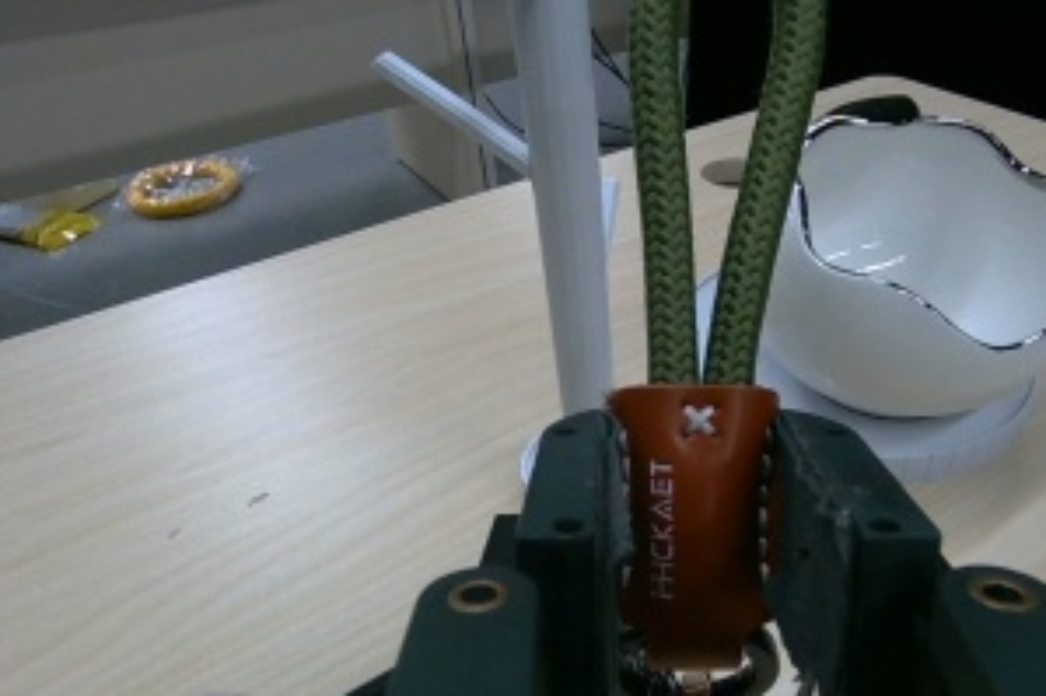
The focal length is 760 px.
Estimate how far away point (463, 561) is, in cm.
28.6
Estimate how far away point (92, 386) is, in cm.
36.6
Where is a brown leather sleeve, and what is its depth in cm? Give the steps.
Pixel: (697, 428)
Opposite edges: (692, 386), (692, 669)
Apparent size = 669 - 386 = 283 px
Physical size ≈ 3.5 cm
Distance = focal length × physical size / apparent size = 760 × 3.5 / 283 = 9.4 cm
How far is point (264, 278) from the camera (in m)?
0.439
